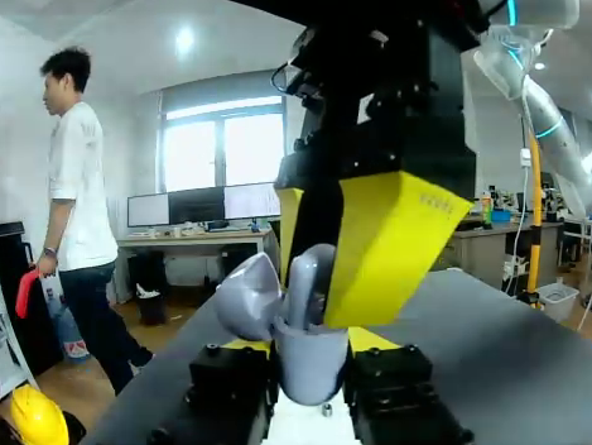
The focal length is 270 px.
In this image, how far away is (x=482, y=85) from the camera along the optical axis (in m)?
2.389

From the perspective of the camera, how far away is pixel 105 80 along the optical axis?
2044mm

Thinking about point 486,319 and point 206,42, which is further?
point 206,42

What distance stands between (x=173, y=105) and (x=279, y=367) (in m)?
3.519

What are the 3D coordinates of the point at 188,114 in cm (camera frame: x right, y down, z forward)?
(-137.2, -136.1, 298.2)

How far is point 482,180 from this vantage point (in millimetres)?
2487

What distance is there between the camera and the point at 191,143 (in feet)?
9.895

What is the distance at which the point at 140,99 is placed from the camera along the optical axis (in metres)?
2.748

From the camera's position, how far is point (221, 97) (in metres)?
2.828

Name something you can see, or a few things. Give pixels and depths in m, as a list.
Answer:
- pale grey earbud case [304, 350]: 0.079 m

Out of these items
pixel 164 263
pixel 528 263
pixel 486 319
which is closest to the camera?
pixel 486 319

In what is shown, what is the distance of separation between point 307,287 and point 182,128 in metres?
3.495

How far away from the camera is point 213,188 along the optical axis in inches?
101.11

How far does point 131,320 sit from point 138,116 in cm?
238.4

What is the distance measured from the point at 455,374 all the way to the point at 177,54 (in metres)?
3.167

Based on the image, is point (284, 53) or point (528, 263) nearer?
point (528, 263)

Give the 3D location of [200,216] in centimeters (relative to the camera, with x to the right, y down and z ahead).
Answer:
(-96.7, -5.7, 256.1)

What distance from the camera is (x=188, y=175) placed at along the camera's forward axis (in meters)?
3.027
